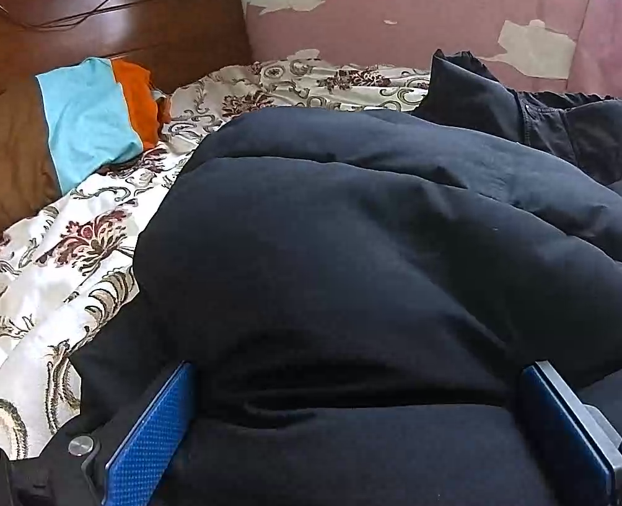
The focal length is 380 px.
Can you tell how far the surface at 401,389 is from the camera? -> I'd estimate 0.085 metres.
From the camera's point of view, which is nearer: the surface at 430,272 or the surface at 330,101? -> The surface at 430,272 is the nearer one.
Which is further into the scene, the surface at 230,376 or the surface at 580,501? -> It's the surface at 230,376.
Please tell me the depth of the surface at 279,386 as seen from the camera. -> I'd estimate 0.092 metres.
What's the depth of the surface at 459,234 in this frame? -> It's 0.105 metres away.
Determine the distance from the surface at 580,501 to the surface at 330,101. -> Roughly 0.863 metres in a straight line.
